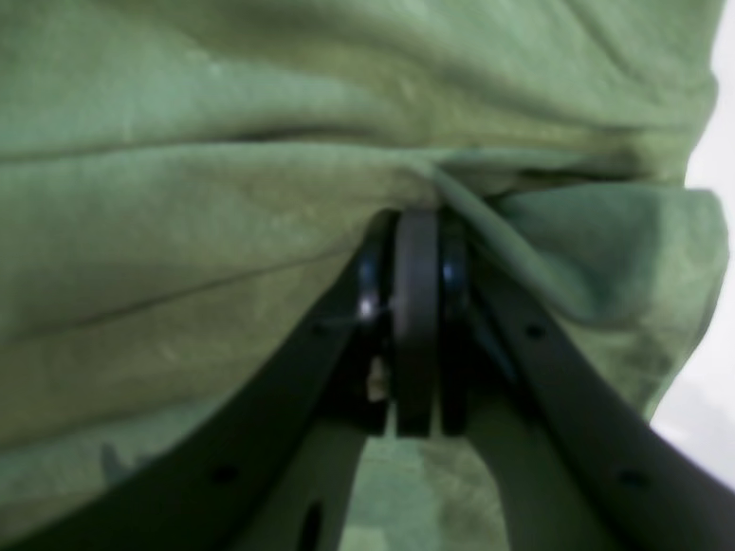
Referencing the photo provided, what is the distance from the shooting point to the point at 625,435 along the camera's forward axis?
0.060m

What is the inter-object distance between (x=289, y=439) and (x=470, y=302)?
0.040 metres

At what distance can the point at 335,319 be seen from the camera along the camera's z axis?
0.286 ft

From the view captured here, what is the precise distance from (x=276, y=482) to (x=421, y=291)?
42 millimetres

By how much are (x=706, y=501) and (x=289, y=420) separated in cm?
4.9

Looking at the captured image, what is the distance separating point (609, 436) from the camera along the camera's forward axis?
60mm

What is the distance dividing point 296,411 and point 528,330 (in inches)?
1.50

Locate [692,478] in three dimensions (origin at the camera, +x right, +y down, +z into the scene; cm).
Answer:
(3.6, 2.3, 5.4)

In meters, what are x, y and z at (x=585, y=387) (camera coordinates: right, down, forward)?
(0.030, 0.015, 0.068)

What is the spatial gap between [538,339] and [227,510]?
0.160ft

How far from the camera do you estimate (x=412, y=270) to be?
9.1cm

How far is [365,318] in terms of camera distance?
8.8 centimetres

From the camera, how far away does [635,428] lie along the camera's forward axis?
0.061 metres

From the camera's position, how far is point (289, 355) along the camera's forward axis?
79 mm

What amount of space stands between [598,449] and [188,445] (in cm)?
4.9

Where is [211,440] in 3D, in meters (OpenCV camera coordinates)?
(-0.019, 0.020, 0.065)

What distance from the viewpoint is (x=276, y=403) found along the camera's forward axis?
0.229 ft

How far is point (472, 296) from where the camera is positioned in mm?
90
